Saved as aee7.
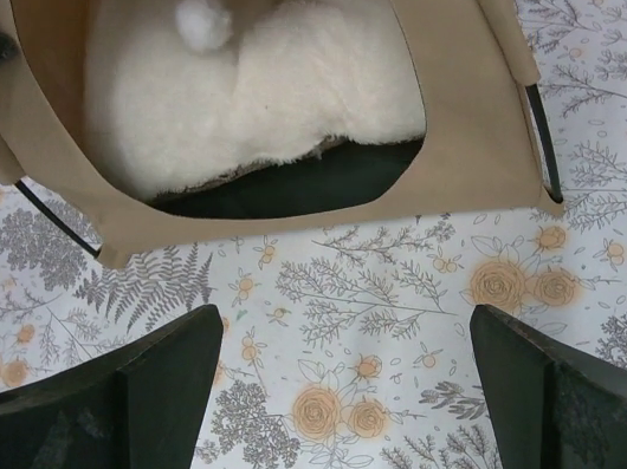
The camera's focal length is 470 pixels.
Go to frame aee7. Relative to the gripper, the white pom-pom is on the left.
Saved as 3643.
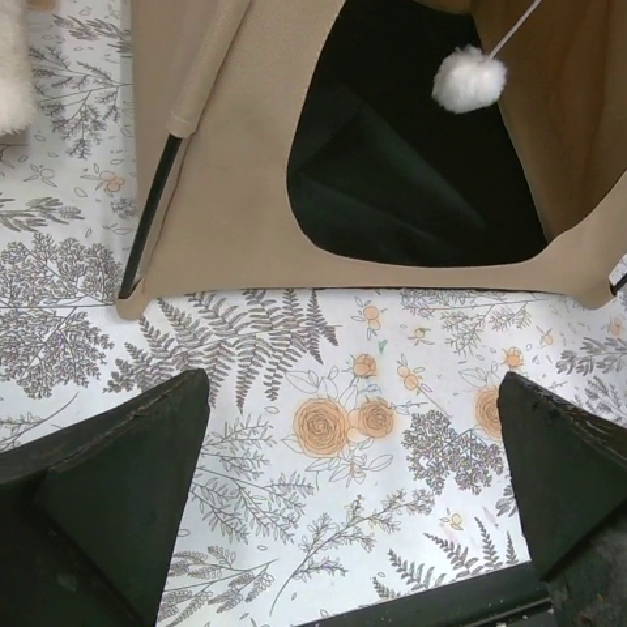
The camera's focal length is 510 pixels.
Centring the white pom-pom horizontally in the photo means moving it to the left.
